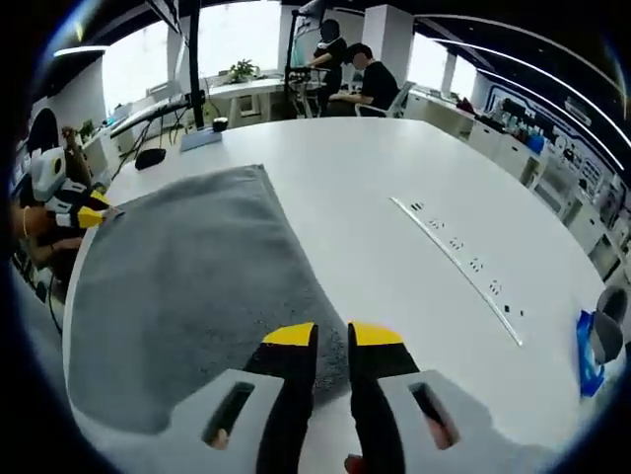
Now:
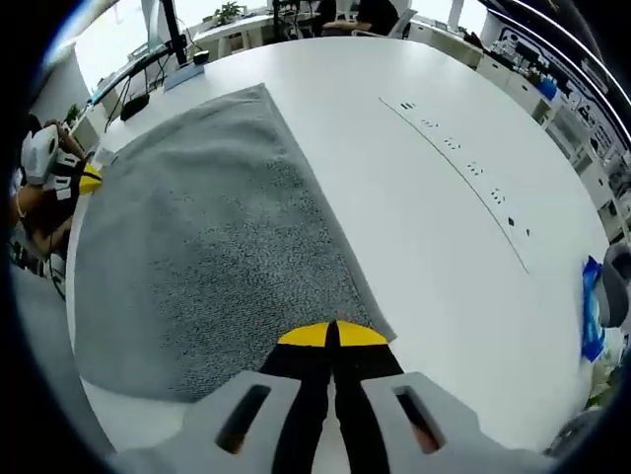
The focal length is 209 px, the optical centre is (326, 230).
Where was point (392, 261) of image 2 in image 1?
hidden
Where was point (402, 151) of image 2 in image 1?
[415, 260]
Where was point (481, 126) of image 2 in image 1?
[482, 216]
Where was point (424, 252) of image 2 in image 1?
[433, 353]
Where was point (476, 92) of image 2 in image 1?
[475, 174]
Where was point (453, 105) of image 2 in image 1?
[456, 197]
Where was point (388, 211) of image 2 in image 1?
[404, 321]
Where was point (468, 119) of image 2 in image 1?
[470, 211]
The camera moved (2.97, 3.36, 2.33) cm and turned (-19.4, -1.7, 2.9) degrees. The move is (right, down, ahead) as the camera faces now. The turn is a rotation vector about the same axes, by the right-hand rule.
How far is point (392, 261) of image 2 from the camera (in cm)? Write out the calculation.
Same point in image 1: hidden, so can't triangulate
Depth ~ 14.1 cm
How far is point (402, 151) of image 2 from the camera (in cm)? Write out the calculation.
Same point in image 1: (415, 260)
Lens distortion: too large to triangulate
Depth ~ 19.1 cm
